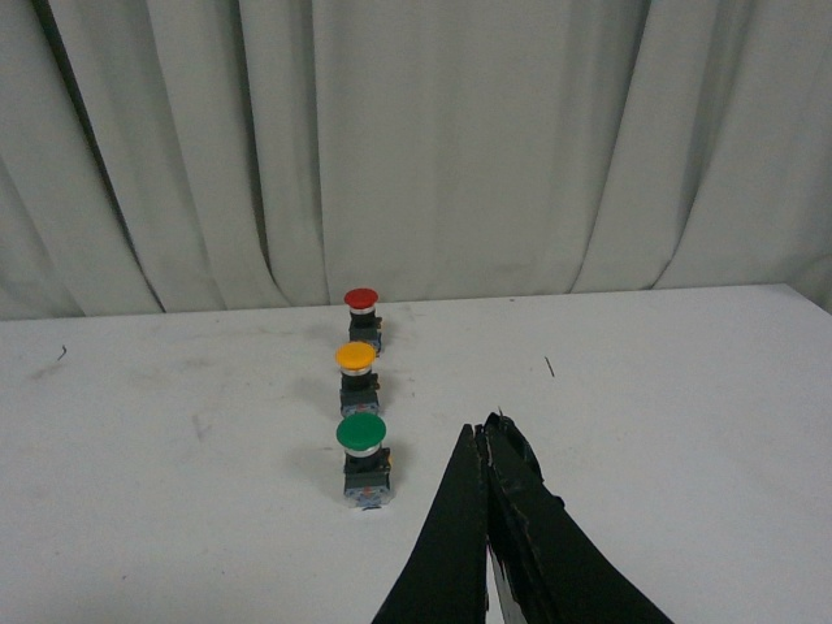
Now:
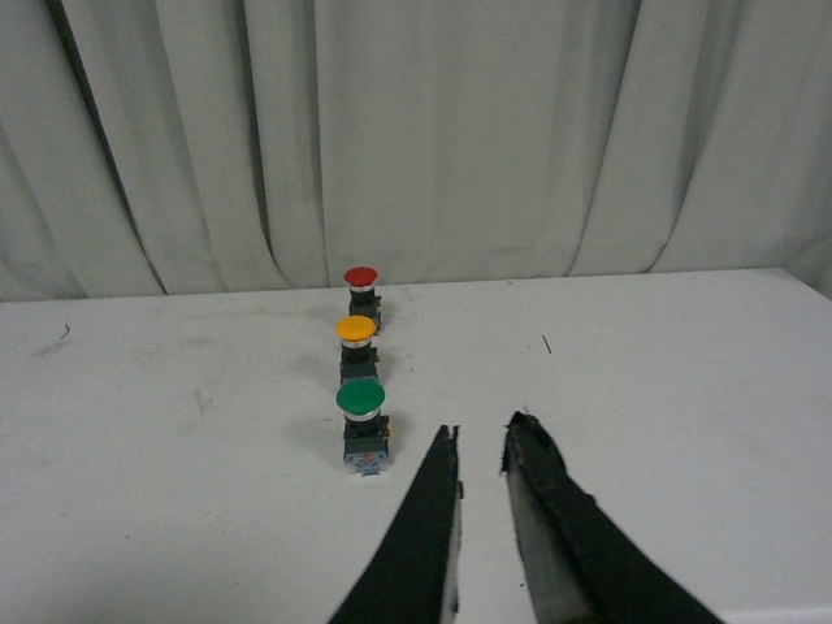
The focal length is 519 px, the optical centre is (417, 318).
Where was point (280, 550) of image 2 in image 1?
[279, 591]
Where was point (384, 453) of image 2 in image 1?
[385, 487]
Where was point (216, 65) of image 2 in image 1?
[213, 85]
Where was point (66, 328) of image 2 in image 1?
[63, 349]
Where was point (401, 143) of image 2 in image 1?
[401, 162]
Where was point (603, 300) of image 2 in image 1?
[607, 319]
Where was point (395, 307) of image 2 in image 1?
[396, 327]
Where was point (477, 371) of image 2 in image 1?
[479, 395]
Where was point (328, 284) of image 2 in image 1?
[327, 301]
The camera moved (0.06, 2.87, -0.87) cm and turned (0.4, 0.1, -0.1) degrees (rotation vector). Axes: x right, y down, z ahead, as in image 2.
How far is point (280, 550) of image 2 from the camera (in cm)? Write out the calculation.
In image 1: (279, 591)
Lens distortion: small
Without the rotation = (279, 591) rotated by (-0.4, -0.1, 0.1) degrees = (277, 596)
Disparity in y = 596 - 550 = 46 px
Pixels from centre = 596 - 318 = 278 px
Depth = (focal length * move down - pixels from centre * move ahead) / disparity = (519 * 2.87 - 278 * (-0.87)) / 46 = (1489.53 - (-241.86)) / 46 = 1731.39 / 46 = 37.6 cm
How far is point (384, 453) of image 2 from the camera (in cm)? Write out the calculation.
In image 1: (385, 487)
Lens distortion: small
Without the rotation = (385, 487) rotated by (-0.4, -0.1, 0.1) degrees = (384, 491)
Disparity in y = 491 - 453 = 38 px
Pixels from centre = 491 - 318 = 173 px
Depth = (focal length * move down - pixels from centre * move ahead) / disparity = (519 * 2.87 - 173 * (-0.87)) / 38 = (1489.53 - (-150.51)) / 38 = 1640.04 / 38 = 43.2 cm
